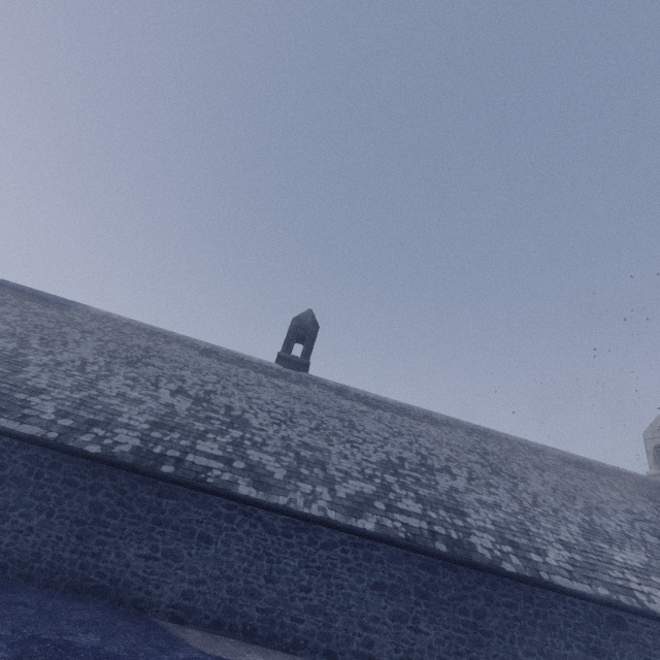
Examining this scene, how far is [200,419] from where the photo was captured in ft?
37.4

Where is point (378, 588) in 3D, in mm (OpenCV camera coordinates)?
(1291, 6807, 8695)

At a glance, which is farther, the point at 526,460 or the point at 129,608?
the point at 526,460

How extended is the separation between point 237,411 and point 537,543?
1109 cm

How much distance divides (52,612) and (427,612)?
8.59 meters

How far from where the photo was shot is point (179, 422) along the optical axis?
35.7 feet

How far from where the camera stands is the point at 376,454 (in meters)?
12.8

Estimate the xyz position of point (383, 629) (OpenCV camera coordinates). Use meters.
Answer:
(1.34, 7.56, 8.33)

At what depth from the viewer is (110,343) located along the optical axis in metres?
14.4

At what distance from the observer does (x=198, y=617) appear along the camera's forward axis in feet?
25.6

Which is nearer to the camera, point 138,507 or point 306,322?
point 138,507

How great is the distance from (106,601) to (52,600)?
1.07 meters

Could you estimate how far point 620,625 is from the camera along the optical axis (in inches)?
368

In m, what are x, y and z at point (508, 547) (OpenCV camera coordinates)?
(5.51, 6.69, 10.16)

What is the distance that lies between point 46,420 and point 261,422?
631 centimetres

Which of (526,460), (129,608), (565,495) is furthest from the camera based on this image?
(526,460)

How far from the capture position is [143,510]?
27.9 ft

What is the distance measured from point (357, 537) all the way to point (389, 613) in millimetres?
1837

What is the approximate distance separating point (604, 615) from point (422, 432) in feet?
25.9

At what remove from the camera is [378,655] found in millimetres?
8094

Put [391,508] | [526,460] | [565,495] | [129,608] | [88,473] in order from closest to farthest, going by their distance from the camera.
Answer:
[129,608]
[88,473]
[391,508]
[565,495]
[526,460]

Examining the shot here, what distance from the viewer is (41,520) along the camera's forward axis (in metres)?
8.06
